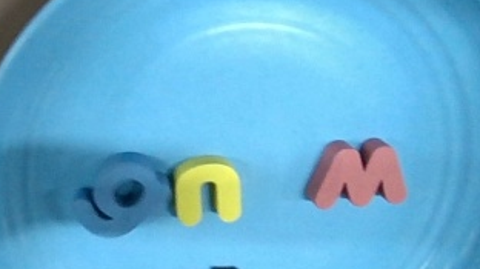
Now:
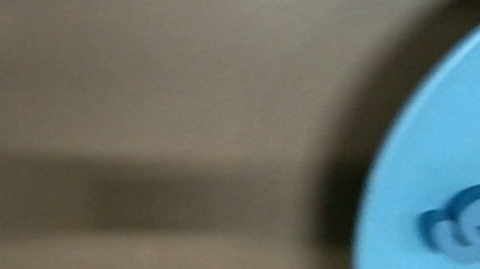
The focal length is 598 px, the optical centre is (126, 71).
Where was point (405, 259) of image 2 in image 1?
[41, 228]
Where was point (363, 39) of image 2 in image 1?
out of view
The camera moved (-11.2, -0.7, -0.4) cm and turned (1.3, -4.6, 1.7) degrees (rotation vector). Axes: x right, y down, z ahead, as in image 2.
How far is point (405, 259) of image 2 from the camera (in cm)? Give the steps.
Match in image 1: (41, 228)
Lens distortion: small
Without the rotation = (41, 228) rotated by (-1.3, 4.6, -1.7) degrees = (94, 243)
Parallax in x = 94 − 405 = -311 px
Pixels from centre = 94 − 126 = -32 px
Depth = (focal length × move right − pixels from centre × move ahead) / parallax = (598 × (-11.2) − (-32) × (-0.4)) / (-311) = (-6697.6 − 12.8) / (-311) = -6710.4 / (-311) = 21.6 cm
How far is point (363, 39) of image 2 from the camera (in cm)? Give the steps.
Match in image 1: out of view, so can't triangulate
Estimated depth ≈ 20.4 cm
